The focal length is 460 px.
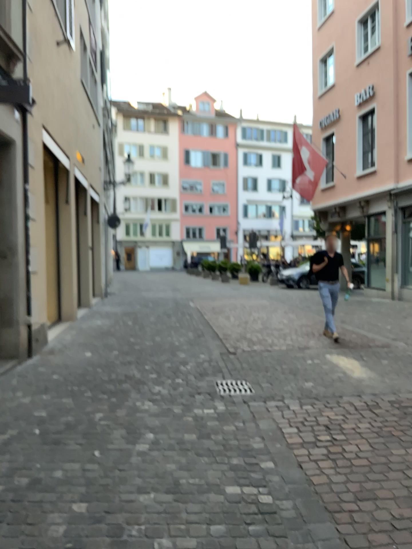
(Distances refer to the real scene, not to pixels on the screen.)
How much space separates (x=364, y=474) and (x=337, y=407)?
1141mm

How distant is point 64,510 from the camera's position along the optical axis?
2.31 metres

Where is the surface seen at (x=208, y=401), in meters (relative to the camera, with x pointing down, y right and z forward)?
(1.17, 0.03, 4.06)

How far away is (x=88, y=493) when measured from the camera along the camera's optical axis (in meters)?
2.48

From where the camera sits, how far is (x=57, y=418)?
11.7 feet

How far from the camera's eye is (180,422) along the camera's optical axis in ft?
11.6

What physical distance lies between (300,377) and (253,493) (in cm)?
231

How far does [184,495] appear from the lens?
2486mm

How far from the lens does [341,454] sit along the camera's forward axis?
2982mm

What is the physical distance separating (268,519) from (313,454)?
786 millimetres

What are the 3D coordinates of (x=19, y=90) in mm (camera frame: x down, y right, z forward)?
(-1761, -1834, 4535)

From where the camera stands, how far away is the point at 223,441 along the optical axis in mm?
3186

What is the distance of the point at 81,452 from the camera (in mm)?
2973

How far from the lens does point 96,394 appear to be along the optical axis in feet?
13.6

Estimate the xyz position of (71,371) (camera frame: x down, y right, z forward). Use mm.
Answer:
(1100, -1441, 4930)
